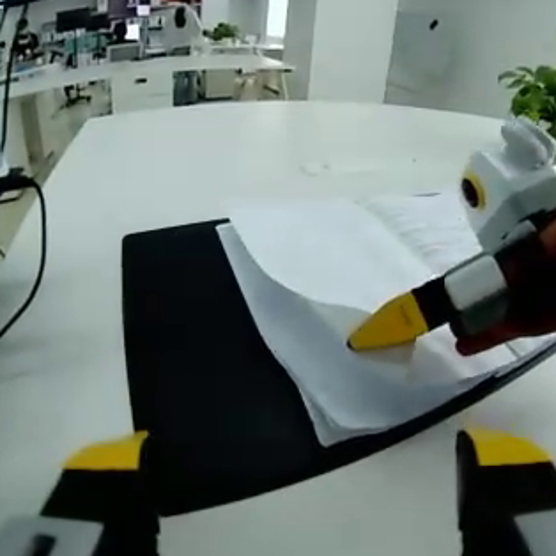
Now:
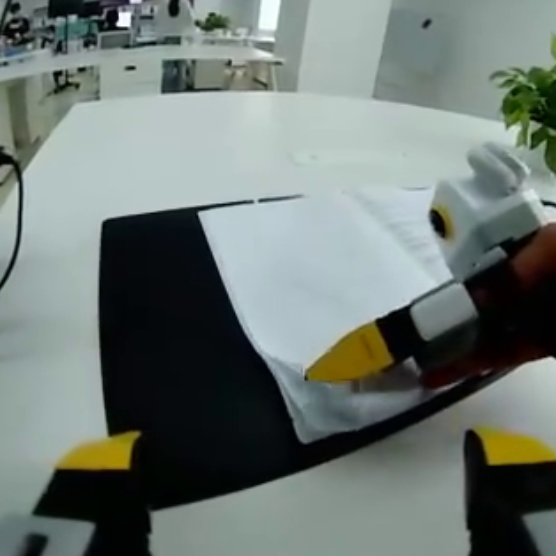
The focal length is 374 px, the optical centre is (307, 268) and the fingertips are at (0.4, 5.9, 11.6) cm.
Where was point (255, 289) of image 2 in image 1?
[275, 298]
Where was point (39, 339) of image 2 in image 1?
[65, 353]
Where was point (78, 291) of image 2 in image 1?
[101, 306]
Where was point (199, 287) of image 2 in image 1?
[218, 299]
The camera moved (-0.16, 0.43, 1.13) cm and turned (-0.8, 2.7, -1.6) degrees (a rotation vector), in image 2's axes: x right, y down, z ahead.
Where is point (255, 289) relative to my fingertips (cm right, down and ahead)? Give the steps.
Same point in image 1: (275, 298)
Lens distortion: small
With the camera's turn undone = (275, 298) rotated by (0.8, -2.7, 1.6) degrees = (256, 292)
Shift in y = 292 - 289 = 3 px, too small to triangulate
Estimated depth ≈ 31.8 cm
Right of the camera = (x - centre x) × depth / focal length = (255 - 307) × 31.8 / 374 = -4.4 cm
Down from the camera = (y - centre y) × depth / focal length = (289 - 268) × 31.8 / 374 = 1.8 cm
From the fingertips = (right, down, depth) - fingertips = (-4.4, 1.8, 31.8) - (0.4, 5.9, 11.6) = (-4.8, -4.1, 20.2) cm
Between the fingers? no
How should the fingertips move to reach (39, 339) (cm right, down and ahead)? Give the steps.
Same point in image 1: (65, 353)
Lens distortion: too large to triangulate
Estimated depth ≈ 23.5 cm
Right of the camera ≈ -21.1 cm
Down from the camera ≈ 5.6 cm
From the fingertips = (right, down, depth) - fingertips = (-21.1, 5.6, 23.5) - (0.4, 5.9, 11.6) = (-21.5, -0.3, 11.9) cm
Between the fingers? no
